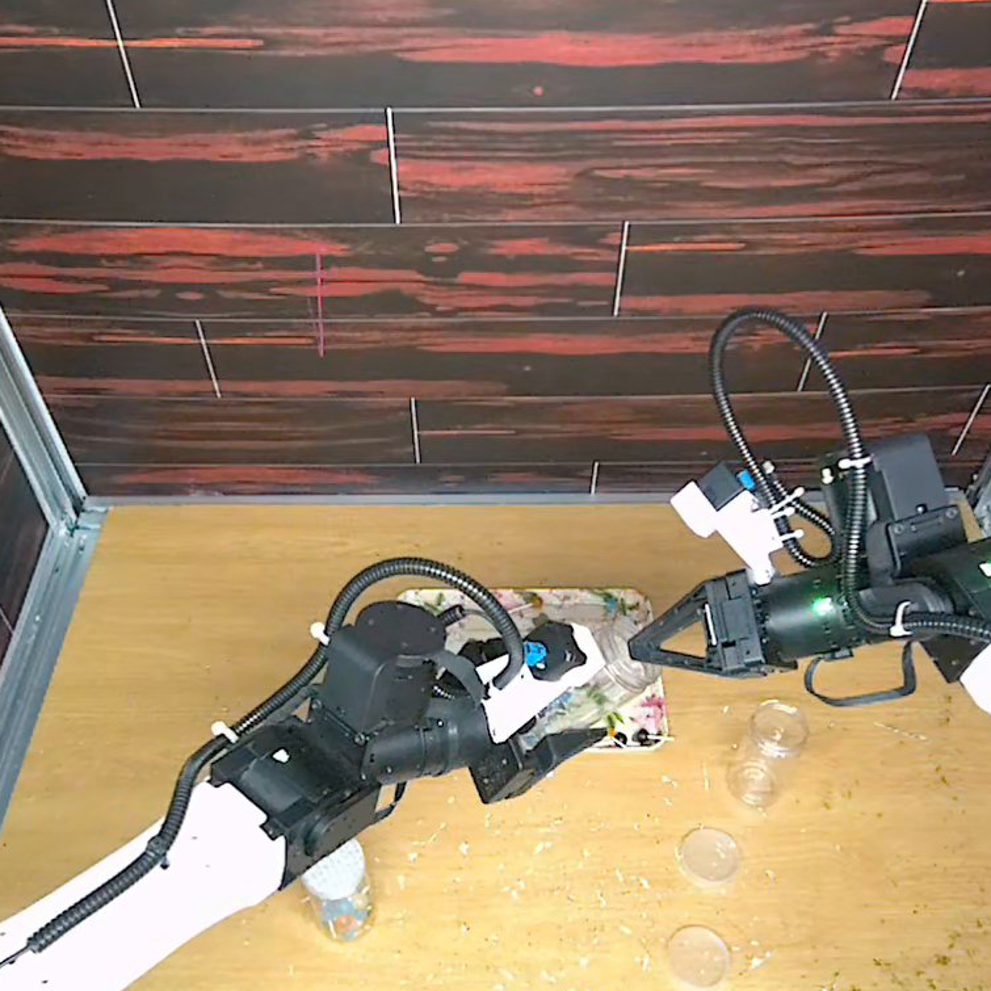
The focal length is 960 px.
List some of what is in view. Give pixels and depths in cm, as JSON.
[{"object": "clear plastic jar lid", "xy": [712, 859], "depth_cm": 92.4}]
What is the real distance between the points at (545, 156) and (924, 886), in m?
0.773
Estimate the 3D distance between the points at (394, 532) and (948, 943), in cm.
74.3
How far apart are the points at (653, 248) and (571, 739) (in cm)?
55.0
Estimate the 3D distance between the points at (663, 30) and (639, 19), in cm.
2.4
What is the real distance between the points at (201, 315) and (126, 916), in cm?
72.8
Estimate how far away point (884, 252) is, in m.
0.979
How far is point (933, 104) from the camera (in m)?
0.865
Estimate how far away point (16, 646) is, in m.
1.137
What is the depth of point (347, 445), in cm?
117.4
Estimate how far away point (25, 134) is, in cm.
88.6
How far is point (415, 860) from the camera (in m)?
0.927
